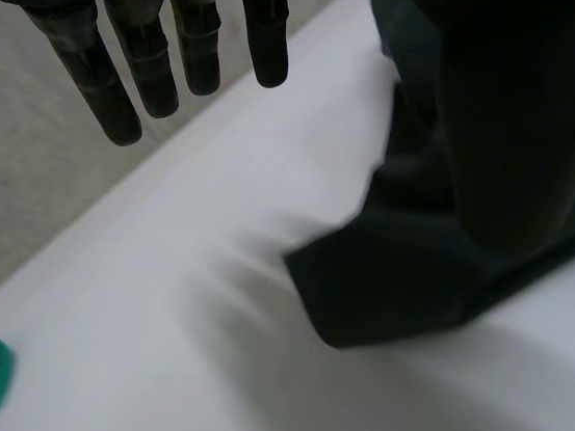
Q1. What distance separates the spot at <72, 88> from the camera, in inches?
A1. 22

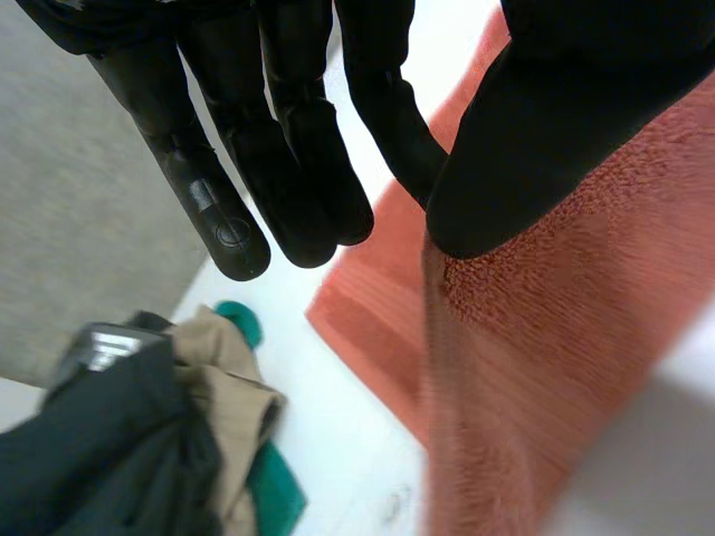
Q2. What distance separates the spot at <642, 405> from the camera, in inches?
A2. 7

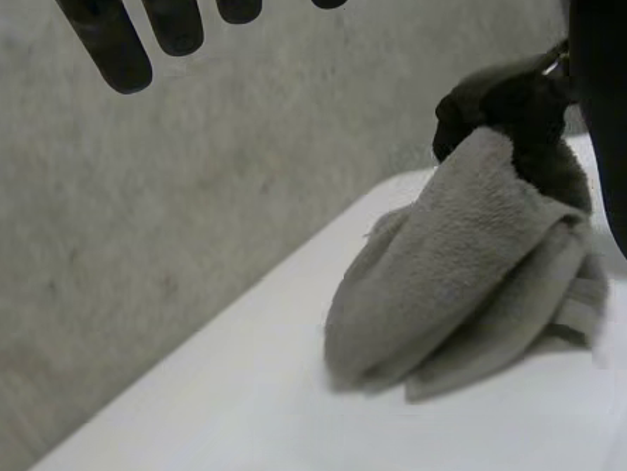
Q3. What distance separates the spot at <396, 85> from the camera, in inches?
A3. 40

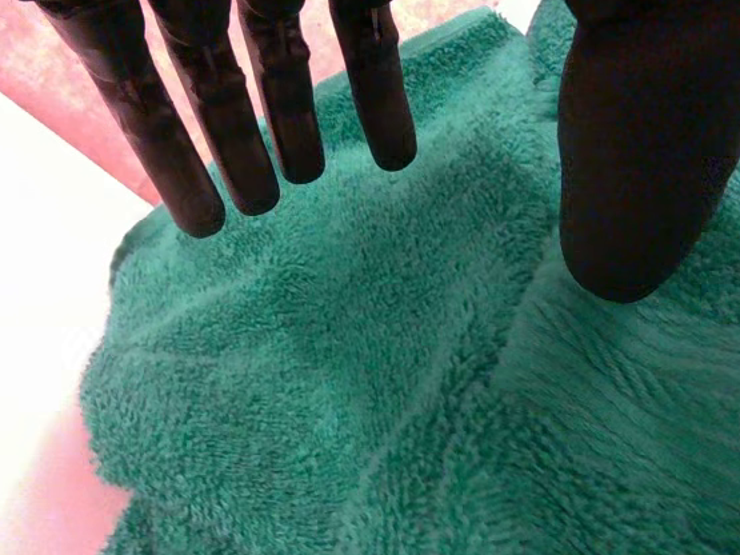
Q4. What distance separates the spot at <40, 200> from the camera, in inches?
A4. 15

